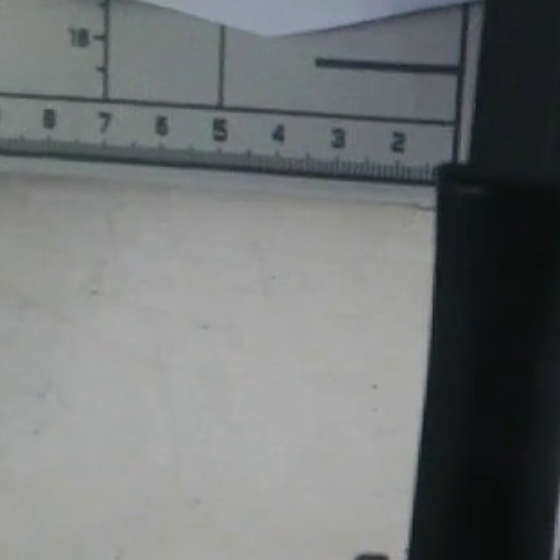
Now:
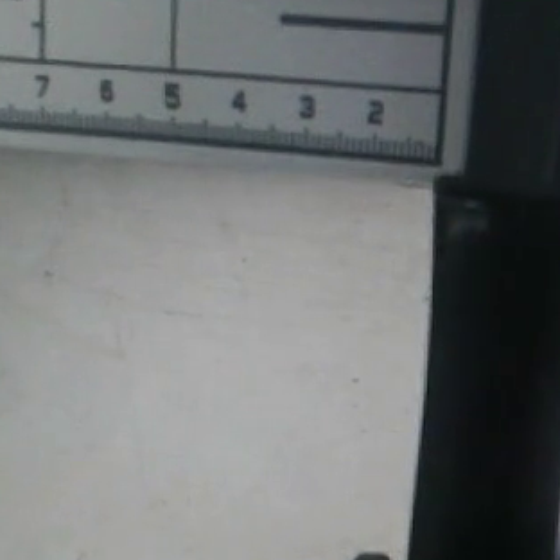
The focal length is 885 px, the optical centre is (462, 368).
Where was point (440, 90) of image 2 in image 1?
[455, 122]
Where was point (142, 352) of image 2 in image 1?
[180, 363]
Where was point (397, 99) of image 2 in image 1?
[417, 131]
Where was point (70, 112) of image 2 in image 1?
[130, 144]
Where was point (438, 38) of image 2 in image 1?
[453, 78]
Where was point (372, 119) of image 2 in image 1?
[395, 148]
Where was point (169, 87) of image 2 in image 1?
[217, 122]
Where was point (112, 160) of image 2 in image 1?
[155, 189]
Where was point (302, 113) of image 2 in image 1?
[334, 144]
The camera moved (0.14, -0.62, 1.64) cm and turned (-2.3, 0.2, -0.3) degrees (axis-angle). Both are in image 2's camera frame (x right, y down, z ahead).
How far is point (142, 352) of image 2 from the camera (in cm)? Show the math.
Same point in image 1: (180, 363)
Lens distortion: small
With the camera's turn undone = (180, 363) rotated by (2.3, -0.2, 0.3) degrees = (176, 326)
Parallax in x = 176 − 142 = 34 px
Pixels from centre = 176 − 462 = -286 px
Depth = (focal length × move right − pixels from centre × move ahead) / parallax = (885 × 0.14 − (-286) × 1.64) / 34 = (123.9 − (-469.04)) / 34 = 592.94 / 34 = 17.4 cm
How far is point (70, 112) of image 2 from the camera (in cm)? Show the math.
Same point in image 1: (130, 144)
Lens distortion: small
With the camera's turn undone = (130, 144) rotated by (2.3, -0.2, 0.3) degrees = (124, 104)
Parallax in x = 124 − 70 = 54 px
Pixels from centre = 124 − 462 = -338 px
Depth = (focal length × move right − pixels from centre × move ahead) / parallax = (885 × 0.14 − (-338) × 1.64) / 54 = (123.9 − (-554.32)) / 54 = 678.22 / 54 = 12.6 cm
